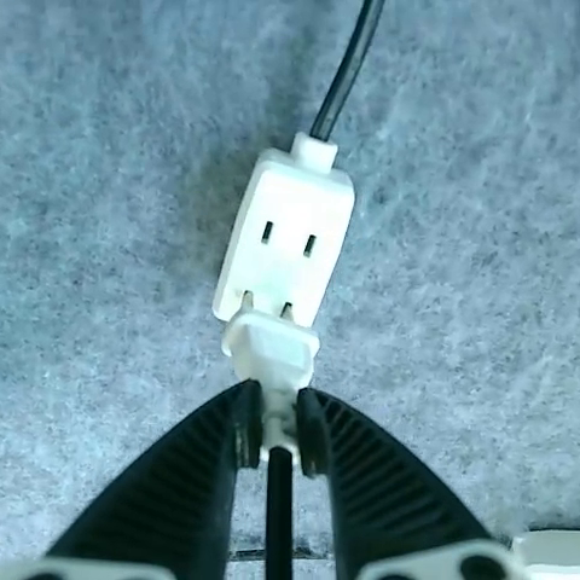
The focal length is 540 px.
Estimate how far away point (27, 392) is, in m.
0.18
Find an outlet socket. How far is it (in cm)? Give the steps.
Pixel: (284, 247)
Opposite edges: (236, 218), (340, 250)
Size in the image = sqrt((340 - 236)**2 + (250 - 218)**2) = 109 px
Actual size ~ 2.9 cm
Depth = focal length * actual size / size in the image = 540 * 2.9 / 109 = 14.4 cm
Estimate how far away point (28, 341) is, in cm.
17.3
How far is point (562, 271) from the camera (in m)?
0.17
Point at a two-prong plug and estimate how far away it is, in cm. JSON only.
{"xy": [271, 351], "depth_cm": 13.3}
